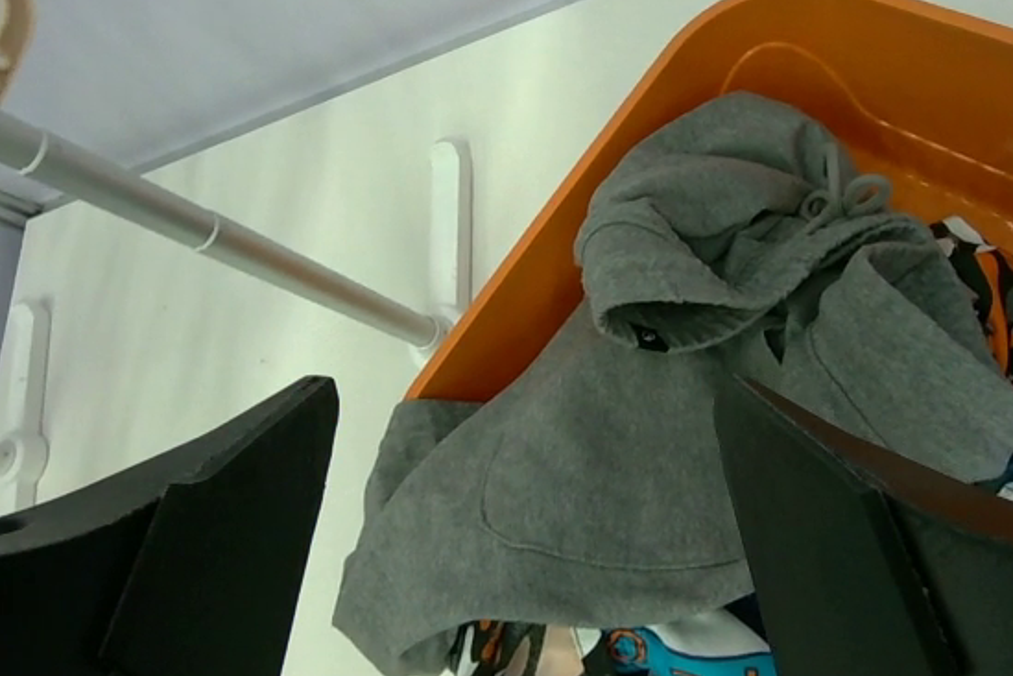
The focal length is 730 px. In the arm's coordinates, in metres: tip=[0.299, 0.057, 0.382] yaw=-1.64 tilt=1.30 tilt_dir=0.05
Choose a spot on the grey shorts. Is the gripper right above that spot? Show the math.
Grey shorts: pixel (672, 457)
Spot straight below the gripper: (708, 499)
Error right in the picture ≈ -0.015 m
Error up in the picture ≈ 0.021 m
Picture right, in the arm's axes = (cos(yaw), sin(yaw)) = (cos(-1.64), sin(-1.64)) = (-0.069, -0.998)
Picture up, in the arm's axes = (-sin(yaw), cos(yaw)) = (0.998, -0.069)
Move = error right * picture right + error up * picture up = -0.015 * (-0.069, -0.998) + 0.021 * (0.998, -0.069) = (0.022, 0.014) m
Target = tip + move = (0.299, 0.057) + (0.022, 0.014) = (0.321, 0.071) m
Distance to move = sqrt(0.022^2 + 0.014^2) = 0.026 m
Lined up (within 0.02 m)? 0.026 >= 0.02, so no
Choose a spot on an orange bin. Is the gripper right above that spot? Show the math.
Orange bin: pixel (893, 50)
Spot straight below the gripper: (708, 499)
Error right in the picture ≈ 0.117 m
Error up in the picture ≈ 0.234 m
Picture right, in the arm's axes = (cos(yaw), sin(yaw)) = (cos(-1.64), sin(-1.64)) = (-0.069, -0.998)
Picture up, in the arm's axes = (-sin(yaw), cos(yaw)) = (0.998, -0.069)
Move = error right * picture right + error up * picture up = 0.117 * (-0.069, -0.998) + 0.234 * (0.998, -0.069) = (0.225, -0.133) m
Target = tip + move = (0.299, 0.057) + (0.225, -0.133) = (0.524, -0.076) m
Distance to move = sqrt(0.225^2 + (-0.133)^2) = 0.261 m
Lined up (within 0.02 m)? 0.261 >= 0.02, so no
